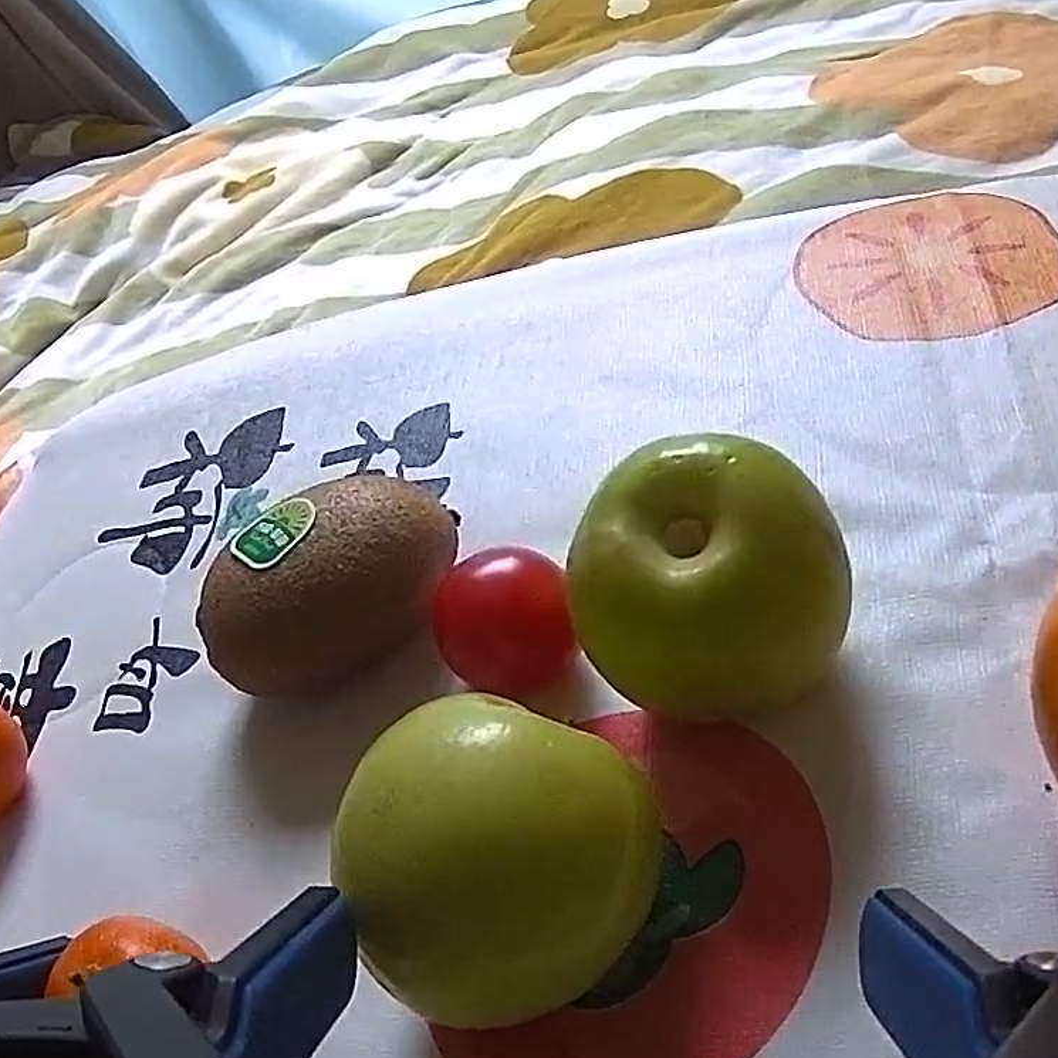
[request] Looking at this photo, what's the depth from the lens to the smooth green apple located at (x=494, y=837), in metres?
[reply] 0.134 m
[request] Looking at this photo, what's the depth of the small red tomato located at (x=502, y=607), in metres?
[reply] 0.213 m
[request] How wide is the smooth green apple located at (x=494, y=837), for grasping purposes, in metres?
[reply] 0.045 m
